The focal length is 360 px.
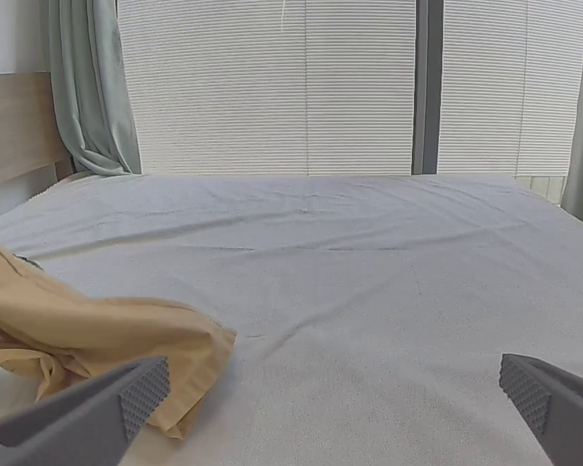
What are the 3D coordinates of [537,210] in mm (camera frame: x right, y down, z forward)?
(750, -50, 939)

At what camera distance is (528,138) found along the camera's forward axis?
1.326 metres

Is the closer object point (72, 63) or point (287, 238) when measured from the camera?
point (287, 238)

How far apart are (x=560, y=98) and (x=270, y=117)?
132.1 centimetres

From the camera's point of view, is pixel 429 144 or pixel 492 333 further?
pixel 429 144

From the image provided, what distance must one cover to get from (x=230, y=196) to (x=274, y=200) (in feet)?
0.530

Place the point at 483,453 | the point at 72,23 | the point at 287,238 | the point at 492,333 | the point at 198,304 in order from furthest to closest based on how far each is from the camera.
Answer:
the point at 72,23
the point at 287,238
the point at 198,304
the point at 492,333
the point at 483,453

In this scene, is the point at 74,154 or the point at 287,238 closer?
the point at 287,238

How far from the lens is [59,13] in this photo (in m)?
1.198

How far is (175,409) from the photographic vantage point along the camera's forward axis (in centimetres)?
38.1

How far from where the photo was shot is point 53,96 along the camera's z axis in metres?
1.324

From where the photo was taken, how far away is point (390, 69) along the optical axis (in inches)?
55.05

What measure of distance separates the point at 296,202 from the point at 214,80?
0.750 m

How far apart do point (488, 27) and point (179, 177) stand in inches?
57.37

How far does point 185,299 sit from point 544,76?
1604 mm

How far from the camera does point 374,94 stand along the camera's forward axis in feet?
4.751

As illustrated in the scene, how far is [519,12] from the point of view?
1.132m

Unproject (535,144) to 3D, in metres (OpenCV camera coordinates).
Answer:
(1.081, -0.370, 1.330)

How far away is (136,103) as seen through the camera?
60.08 inches

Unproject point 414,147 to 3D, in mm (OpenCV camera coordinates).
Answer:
(537, -371, 1471)

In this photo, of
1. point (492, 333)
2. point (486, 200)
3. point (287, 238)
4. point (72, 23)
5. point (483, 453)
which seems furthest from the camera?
point (72, 23)

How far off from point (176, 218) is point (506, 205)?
1014mm

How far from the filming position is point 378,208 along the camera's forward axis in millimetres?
1055
